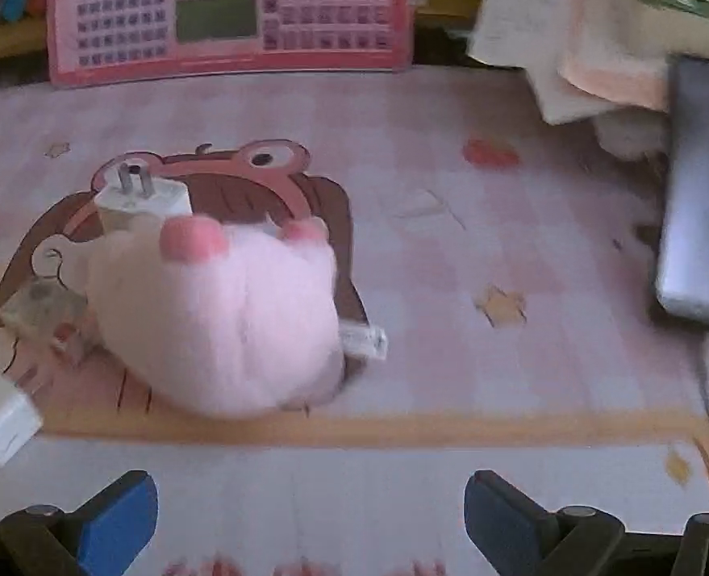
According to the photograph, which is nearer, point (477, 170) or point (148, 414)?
point (148, 414)

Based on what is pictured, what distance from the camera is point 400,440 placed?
23.2 centimetres

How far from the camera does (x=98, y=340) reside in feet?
0.86

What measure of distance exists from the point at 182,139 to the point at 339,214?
0.469 ft

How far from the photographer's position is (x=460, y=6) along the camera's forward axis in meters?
0.49

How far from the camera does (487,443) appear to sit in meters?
0.23

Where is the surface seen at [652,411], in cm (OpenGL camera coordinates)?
(13.3, -5.2, -23.9)

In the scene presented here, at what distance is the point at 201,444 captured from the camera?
0.751ft

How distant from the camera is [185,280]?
0.18m

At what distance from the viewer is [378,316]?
10.98 inches

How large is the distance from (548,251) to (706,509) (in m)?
0.16

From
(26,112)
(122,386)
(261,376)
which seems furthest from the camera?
(26,112)

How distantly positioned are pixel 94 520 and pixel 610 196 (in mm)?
346

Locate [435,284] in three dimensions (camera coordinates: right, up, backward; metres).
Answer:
(0.040, 0.002, -0.295)

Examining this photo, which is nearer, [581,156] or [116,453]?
[116,453]

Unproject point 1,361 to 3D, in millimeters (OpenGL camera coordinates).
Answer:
(-173, -34, -258)

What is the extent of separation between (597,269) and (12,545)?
29.8cm

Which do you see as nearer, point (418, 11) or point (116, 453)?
point (116, 453)

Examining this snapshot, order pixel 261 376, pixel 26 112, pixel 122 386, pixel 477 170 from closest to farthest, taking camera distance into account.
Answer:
1. pixel 261 376
2. pixel 122 386
3. pixel 477 170
4. pixel 26 112

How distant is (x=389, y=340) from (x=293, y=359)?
0.07 metres

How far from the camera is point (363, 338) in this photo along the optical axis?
235 mm

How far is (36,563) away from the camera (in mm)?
65

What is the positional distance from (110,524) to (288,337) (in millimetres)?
110
